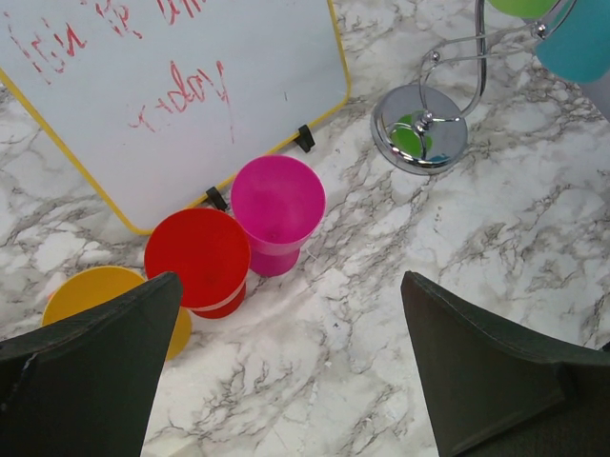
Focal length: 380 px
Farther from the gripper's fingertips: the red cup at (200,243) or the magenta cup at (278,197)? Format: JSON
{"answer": "magenta cup"}

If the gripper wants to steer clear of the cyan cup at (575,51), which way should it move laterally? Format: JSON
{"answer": "left"}

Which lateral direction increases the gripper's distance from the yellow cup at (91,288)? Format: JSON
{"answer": "right"}

